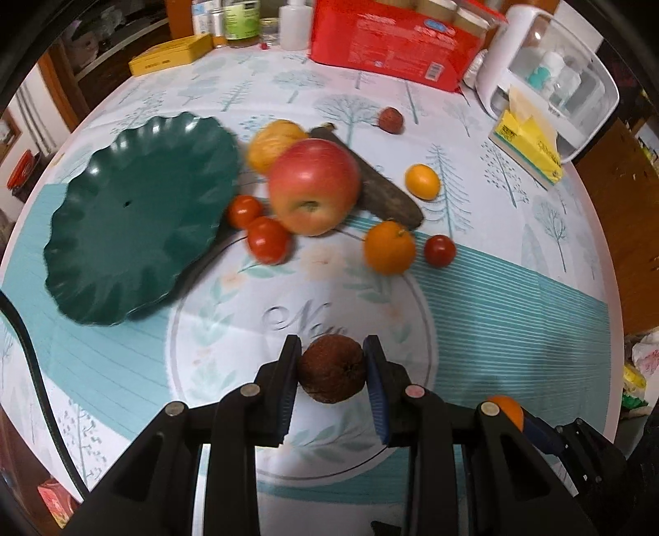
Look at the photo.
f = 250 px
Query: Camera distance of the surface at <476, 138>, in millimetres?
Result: It's roughly 293 millimetres from the lens.
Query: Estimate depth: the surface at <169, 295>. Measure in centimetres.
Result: 16.9 centimetres from the camera.
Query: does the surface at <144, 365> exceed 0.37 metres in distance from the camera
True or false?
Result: False
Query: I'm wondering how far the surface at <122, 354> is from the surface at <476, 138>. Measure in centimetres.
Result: roughly 49.8 centimetres
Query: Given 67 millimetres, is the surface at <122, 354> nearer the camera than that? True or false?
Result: False
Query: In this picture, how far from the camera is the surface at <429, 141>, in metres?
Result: I'd estimate 0.268 metres.
